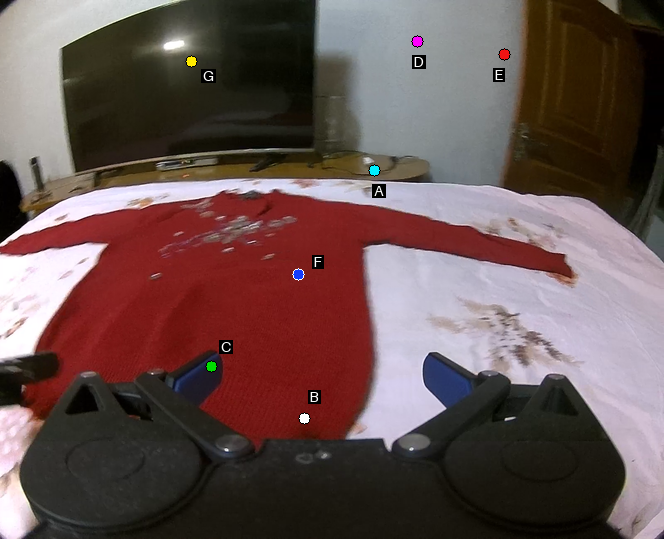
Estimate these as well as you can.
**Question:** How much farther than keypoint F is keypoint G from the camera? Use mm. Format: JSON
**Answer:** {"result_mm": 429}

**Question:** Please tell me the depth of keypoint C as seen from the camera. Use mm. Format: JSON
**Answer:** {"result_mm": 114}

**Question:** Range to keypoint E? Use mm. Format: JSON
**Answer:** {"result_mm": 992}

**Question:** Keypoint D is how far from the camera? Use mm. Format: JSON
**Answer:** {"result_mm": 1010}

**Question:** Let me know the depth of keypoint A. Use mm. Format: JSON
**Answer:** {"result_mm": 1087}

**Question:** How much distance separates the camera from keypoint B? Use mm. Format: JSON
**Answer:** {"result_mm": 225}

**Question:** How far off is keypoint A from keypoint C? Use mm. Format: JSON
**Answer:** {"result_mm": 1095}

